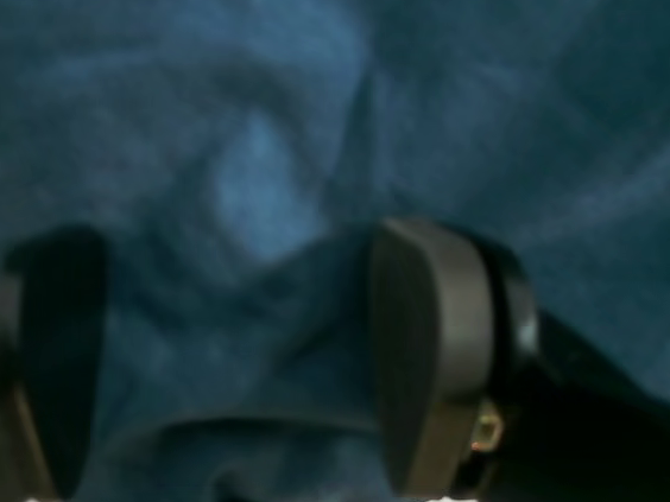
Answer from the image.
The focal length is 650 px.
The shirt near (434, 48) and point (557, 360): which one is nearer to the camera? point (557, 360)
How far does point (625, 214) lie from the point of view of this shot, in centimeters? 12.7 cm
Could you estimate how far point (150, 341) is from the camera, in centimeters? 12.8 cm
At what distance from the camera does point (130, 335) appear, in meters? 0.128 m
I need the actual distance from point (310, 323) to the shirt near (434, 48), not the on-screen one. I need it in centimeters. 5.5 cm
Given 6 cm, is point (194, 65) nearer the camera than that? nope
